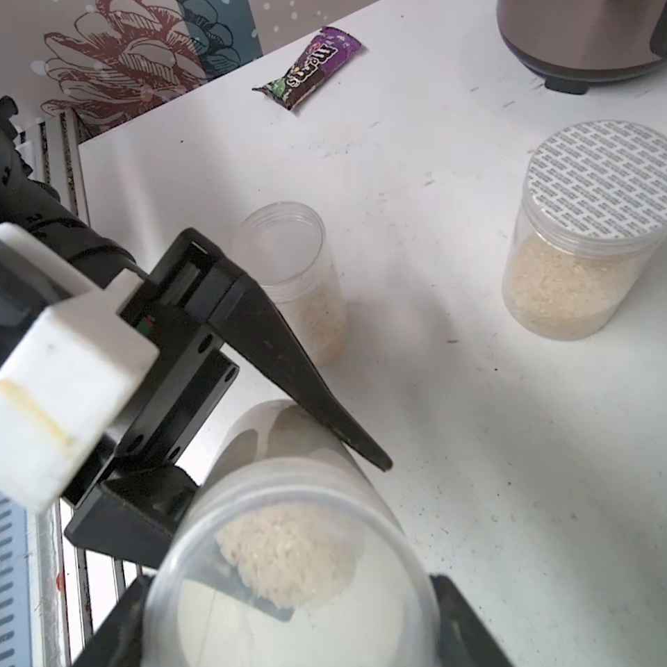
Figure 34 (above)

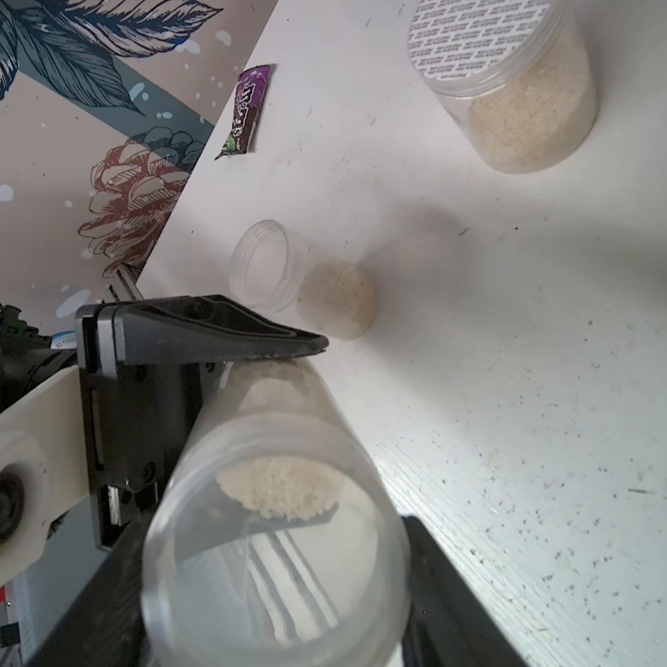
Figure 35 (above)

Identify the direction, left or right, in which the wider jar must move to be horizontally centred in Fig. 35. left
